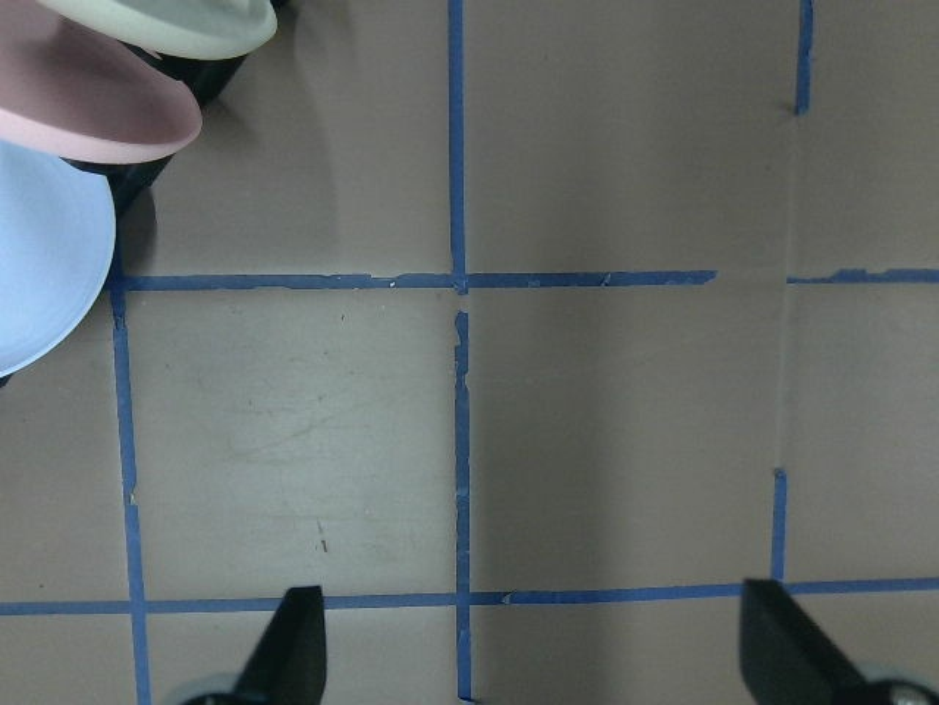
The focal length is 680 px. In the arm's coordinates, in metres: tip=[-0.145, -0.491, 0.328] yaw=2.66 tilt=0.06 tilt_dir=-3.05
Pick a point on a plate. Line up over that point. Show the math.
Plate: at (56, 209)
Where the gripper would land: (472, 396)
Offset right in the picture ~ -0.274 m
Offset up in the picture ~ 0.137 m
Picture right, in the arm's axes = (cos(yaw), sin(yaw)) = (cos(2.66), sin(2.66)) = (-0.886, 0.463)
Picture up, in the arm's axes = (-sin(yaw), cos(yaw)) = (-0.463, -0.886)
Move = offset right * picture right + offset up * picture up = -0.274 * (-0.886, 0.463) + 0.137 * (-0.463, -0.886) = (0.179, -0.248) m
New position = tip + move = (-0.145, -0.491) + (0.179, -0.248) = (0.034, -0.739) m
Distance to move = sqrt(0.179**2 + (-0.248)**2) = 0.306 m
Lined up to begin with (within 0.02 m)? 0.306 >= 0.02, so no
